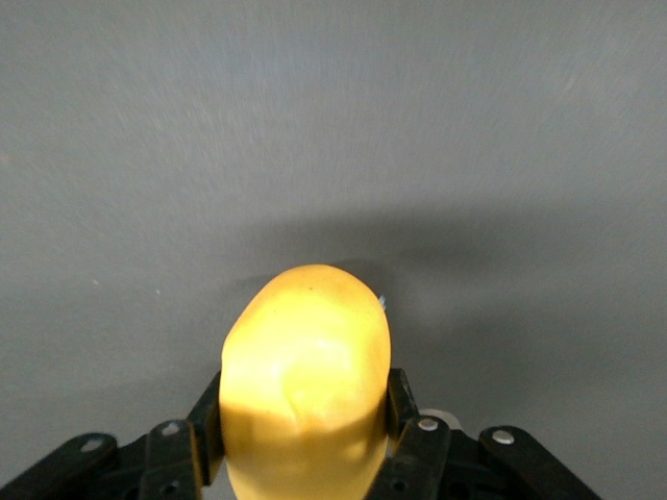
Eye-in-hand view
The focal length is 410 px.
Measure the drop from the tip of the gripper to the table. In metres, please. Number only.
0.023
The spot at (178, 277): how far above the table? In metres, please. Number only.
0.000
